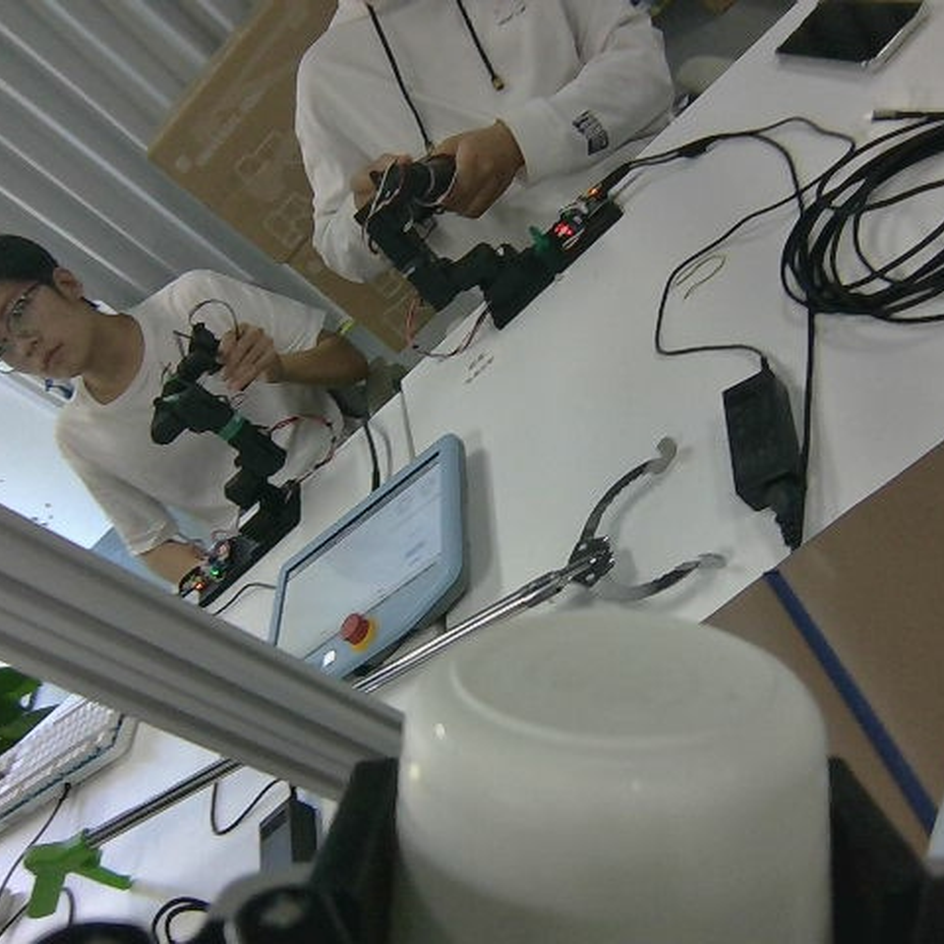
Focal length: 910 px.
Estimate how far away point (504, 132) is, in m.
1.276
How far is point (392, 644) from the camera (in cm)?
82.9
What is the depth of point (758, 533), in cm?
66.9
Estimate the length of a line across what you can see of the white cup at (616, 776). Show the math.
Physical span ≈ 5.6 cm
Opposite edges: (400, 776), (826, 776)
Span in pixels = 826 − 400 = 426 px
